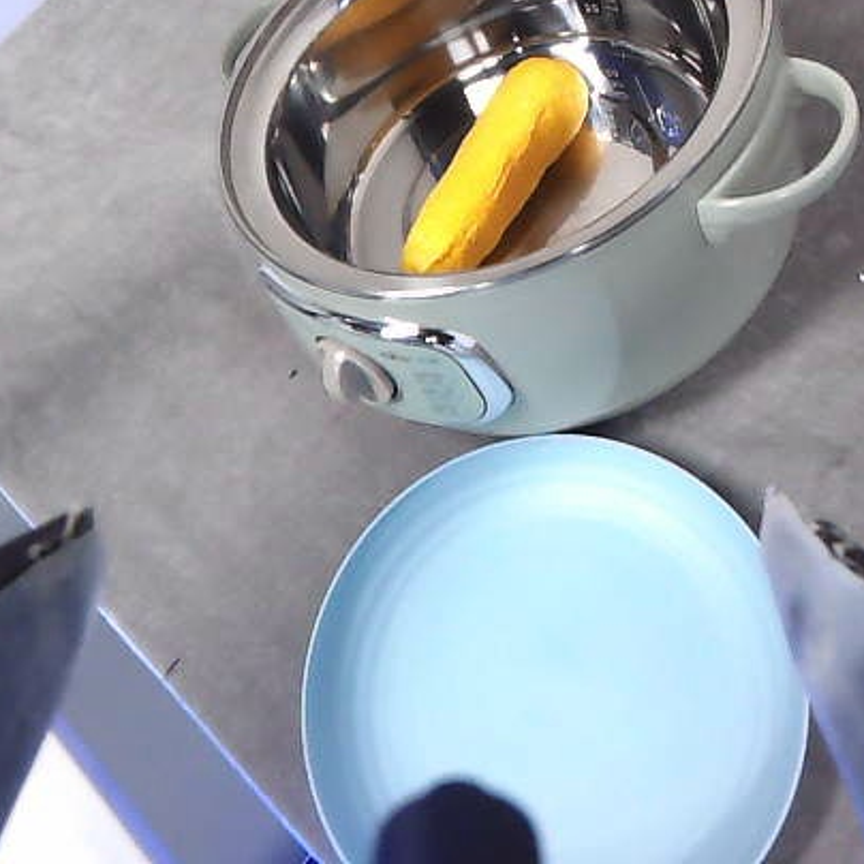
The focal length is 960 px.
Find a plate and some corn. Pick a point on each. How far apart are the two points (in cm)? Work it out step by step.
Plate: at (386, 696), depth: about 41.1 cm
Corn: at (495, 163), depth: about 43.4 cm
Difference across the image: about 23.7 cm
Depth difference = 43.4 - 41.1 = 2.3 cm
Straight-line distance = sqrt(difference across the image^2 + depth difference^2) = sqrt(23.7^2 + 2.3^2) = 23.8 cm
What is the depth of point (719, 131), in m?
0.338
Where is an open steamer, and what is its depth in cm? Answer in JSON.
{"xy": [597, 341], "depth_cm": 37.5}
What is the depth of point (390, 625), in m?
0.426
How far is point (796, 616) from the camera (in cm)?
12.2
